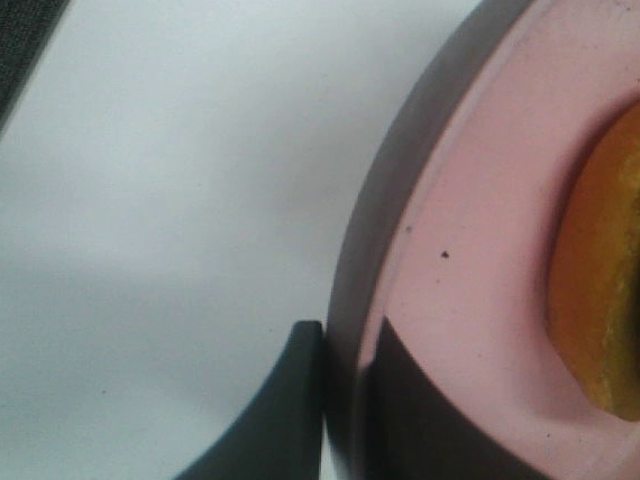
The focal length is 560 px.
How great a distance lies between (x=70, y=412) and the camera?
0.209 meters

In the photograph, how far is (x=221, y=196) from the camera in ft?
0.694

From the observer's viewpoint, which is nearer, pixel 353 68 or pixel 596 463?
pixel 596 463

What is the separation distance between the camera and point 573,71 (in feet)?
0.402

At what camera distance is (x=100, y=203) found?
0.623 feet

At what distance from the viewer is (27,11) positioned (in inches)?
6.37

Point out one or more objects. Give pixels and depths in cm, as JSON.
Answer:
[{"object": "plate", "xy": [474, 247], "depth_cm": 13.1}]

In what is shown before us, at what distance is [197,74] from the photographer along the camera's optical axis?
0.190 meters

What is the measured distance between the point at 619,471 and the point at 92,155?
18.7 centimetres

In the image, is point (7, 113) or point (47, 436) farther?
point (47, 436)

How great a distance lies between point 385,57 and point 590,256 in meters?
0.124

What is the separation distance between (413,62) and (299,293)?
0.361 feet

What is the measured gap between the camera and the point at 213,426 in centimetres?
25.1

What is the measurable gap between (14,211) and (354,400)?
13.7 centimetres

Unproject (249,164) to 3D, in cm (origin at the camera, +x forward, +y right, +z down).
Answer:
(21.2, -2.7, -2.9)

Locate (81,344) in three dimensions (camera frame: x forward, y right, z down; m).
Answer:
(0.204, -0.085, 0.037)

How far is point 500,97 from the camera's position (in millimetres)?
116

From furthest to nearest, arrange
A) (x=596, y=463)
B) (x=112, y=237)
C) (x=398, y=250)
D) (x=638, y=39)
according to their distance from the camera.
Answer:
(x=112, y=237) > (x=596, y=463) > (x=638, y=39) > (x=398, y=250)
